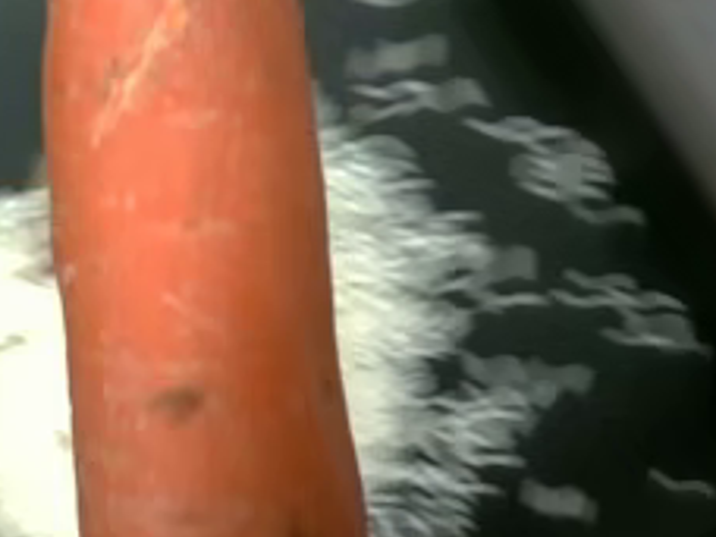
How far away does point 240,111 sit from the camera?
0.09 metres

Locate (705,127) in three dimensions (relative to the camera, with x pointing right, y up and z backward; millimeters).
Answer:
(75, 30, -234)

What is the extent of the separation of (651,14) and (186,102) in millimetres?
166

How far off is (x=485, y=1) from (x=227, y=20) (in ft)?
0.50

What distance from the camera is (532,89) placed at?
0.781 feet

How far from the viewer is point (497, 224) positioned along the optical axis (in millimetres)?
240

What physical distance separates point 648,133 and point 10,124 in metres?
0.14

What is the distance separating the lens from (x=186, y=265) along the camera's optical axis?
0.282ft

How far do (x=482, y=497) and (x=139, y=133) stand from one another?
0.580ft

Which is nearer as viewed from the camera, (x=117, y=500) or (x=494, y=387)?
(x=117, y=500)

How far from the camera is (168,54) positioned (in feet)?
0.29

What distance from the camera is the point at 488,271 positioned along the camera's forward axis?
0.24 metres

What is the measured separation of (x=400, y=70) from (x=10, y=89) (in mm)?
89

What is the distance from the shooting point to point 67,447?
0.24m

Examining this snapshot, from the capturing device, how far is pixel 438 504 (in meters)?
0.24

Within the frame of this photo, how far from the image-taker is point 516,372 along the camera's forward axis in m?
0.24

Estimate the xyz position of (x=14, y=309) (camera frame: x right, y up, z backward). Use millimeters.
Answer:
(-81, -10, -233)

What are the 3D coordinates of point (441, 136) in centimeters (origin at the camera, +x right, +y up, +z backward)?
(1.8, 3.0, -23.8)

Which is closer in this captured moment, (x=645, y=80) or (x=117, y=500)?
(x=117, y=500)

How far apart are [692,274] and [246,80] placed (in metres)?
0.17
